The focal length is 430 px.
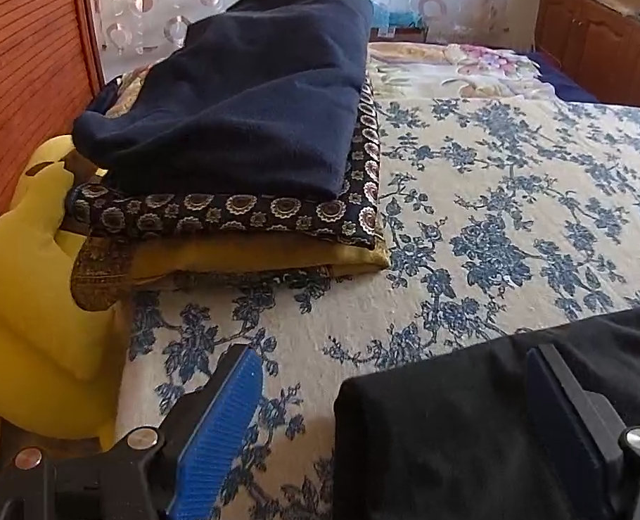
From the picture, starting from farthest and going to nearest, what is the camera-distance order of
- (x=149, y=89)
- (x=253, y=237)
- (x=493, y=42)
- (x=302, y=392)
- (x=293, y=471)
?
(x=493, y=42)
(x=149, y=89)
(x=253, y=237)
(x=302, y=392)
(x=293, y=471)

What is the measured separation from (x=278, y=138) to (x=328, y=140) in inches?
1.16

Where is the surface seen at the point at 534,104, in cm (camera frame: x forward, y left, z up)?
(41.2, -23.1, 17.2)

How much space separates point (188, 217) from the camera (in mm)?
211

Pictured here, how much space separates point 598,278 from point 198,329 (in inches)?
9.48

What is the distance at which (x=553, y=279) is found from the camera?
235 millimetres

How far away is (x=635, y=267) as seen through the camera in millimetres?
235

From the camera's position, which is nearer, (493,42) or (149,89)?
(149,89)

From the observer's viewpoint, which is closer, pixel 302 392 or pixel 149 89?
pixel 302 392

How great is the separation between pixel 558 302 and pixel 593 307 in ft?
0.078

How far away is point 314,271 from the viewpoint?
238 millimetres

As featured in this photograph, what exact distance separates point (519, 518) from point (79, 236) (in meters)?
0.442

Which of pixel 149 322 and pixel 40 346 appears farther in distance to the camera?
pixel 40 346

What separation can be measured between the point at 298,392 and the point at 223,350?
46mm

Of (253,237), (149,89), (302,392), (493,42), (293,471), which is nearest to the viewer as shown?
(293,471)

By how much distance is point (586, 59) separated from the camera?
151.4 centimetres

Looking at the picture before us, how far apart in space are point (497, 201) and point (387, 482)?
0.216 metres

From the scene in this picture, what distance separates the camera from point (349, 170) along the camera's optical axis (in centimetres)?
23.9

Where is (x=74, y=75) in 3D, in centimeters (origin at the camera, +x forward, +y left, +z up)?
(89.1, 63.8, 44.2)

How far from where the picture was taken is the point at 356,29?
302mm

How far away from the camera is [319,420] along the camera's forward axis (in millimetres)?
187

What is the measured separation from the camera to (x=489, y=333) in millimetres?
213

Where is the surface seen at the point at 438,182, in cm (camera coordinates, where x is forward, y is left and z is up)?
(31.0, -8.7, 5.8)
